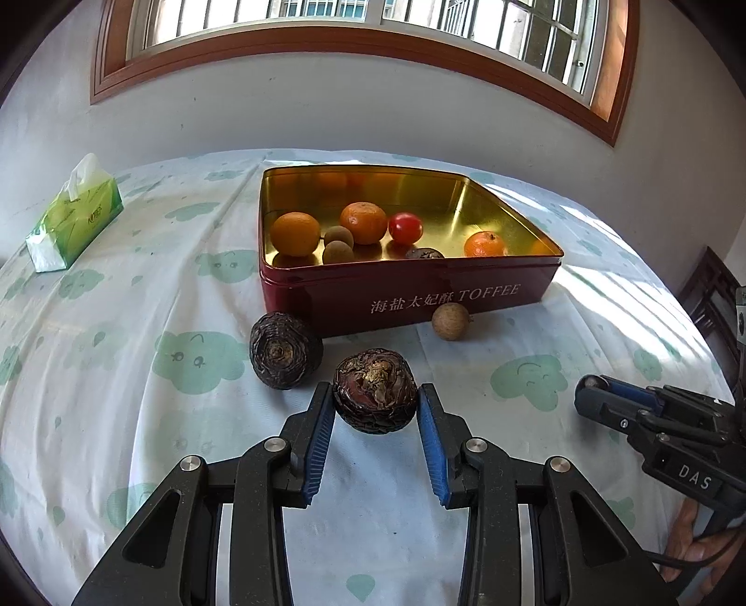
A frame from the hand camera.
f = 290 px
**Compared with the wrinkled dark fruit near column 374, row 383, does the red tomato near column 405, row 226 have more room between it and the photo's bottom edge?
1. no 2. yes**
2.

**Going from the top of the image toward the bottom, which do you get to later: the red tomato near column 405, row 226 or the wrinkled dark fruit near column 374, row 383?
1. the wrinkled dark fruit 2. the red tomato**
1.

